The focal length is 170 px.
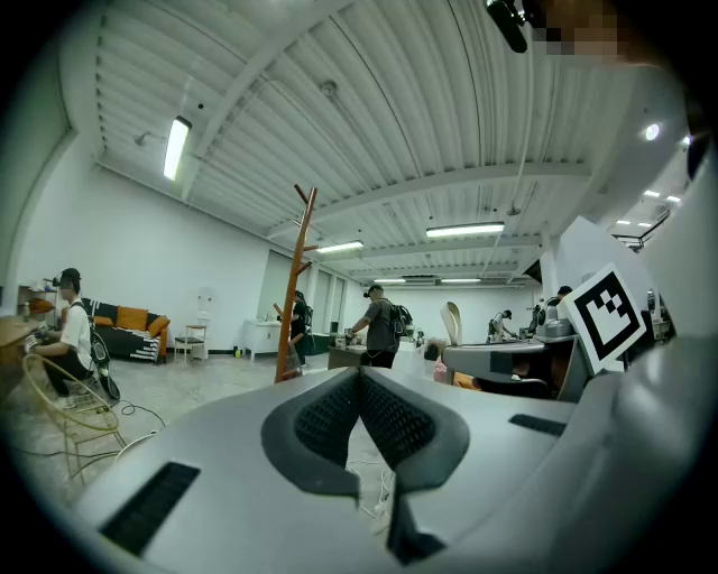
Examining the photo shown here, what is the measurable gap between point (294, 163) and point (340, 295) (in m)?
4.921

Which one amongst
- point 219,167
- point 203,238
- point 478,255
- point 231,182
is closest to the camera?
point 219,167

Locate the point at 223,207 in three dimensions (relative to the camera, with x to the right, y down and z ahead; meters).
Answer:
(-3.051, -1.767, 3.052)

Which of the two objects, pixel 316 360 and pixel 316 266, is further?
pixel 316 266

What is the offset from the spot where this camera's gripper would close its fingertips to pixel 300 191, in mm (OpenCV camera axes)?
(-299, -524, 645)

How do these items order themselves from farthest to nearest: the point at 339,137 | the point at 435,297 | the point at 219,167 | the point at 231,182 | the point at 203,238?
the point at 435,297
the point at 203,238
the point at 231,182
the point at 219,167
the point at 339,137

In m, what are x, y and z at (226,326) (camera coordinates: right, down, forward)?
(-3.093, 0.958, 3.322)

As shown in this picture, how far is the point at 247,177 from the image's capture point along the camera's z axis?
88.42 inches

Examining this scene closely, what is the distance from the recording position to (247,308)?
150.17 inches

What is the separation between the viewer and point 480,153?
4.881 ft

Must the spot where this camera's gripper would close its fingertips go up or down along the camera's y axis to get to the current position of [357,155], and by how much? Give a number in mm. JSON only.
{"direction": "up", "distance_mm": 1729}

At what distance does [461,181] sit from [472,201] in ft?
2.776

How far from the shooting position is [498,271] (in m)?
4.481

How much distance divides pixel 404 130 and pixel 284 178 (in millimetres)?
1901

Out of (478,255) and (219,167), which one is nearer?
(219,167)

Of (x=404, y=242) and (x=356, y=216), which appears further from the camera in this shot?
(x=404, y=242)

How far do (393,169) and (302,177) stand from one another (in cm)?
137.5

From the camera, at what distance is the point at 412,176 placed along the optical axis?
2116 millimetres

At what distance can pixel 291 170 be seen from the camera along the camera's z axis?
2.165m

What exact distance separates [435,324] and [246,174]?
21.205 ft

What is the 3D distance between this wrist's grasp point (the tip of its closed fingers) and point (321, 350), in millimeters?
5686

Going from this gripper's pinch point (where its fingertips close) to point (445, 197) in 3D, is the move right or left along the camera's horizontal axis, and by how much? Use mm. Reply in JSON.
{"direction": "right", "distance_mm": 1424}

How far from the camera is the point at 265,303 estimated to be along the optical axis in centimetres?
437.6

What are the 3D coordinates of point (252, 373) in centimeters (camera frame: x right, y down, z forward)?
(-195.5, 163.3, 264.3)

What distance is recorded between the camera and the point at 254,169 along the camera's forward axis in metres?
2.088

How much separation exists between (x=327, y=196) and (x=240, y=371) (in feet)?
11.677

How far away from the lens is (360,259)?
5123mm
